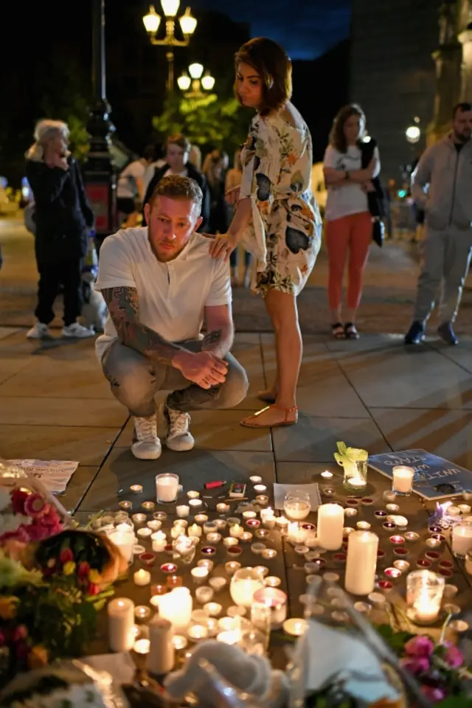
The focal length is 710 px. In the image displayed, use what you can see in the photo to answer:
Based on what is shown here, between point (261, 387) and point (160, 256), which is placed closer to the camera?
point (160, 256)

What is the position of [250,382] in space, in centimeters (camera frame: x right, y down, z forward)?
(9, 18, 459)

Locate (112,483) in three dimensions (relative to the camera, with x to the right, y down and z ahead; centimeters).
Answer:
(-51, 54, 297)

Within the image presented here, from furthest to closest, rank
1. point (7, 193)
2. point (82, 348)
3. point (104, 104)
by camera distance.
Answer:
point (7, 193)
point (104, 104)
point (82, 348)

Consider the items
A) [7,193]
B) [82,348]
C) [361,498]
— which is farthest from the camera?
[7,193]

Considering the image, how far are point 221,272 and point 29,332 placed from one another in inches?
120

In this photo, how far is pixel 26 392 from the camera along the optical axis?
4289 millimetres

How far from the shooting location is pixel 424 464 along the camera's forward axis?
127 inches

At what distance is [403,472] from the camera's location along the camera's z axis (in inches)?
115

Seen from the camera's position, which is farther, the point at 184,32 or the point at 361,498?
the point at 184,32

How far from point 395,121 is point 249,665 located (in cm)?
3214

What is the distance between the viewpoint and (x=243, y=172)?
3531 millimetres

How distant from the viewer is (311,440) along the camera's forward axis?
355cm

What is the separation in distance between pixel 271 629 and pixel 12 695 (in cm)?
80

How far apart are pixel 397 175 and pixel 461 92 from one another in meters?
20.3

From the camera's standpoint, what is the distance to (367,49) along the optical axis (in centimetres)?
3228

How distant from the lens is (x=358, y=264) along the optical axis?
5.90m

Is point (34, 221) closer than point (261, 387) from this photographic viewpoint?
No

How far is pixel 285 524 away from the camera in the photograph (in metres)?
2.62

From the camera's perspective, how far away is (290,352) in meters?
3.70

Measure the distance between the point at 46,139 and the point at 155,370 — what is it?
294 centimetres

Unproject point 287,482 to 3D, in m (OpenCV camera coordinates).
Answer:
(0.22, 0.55, 3.03)

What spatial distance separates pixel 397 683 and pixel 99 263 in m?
2.31
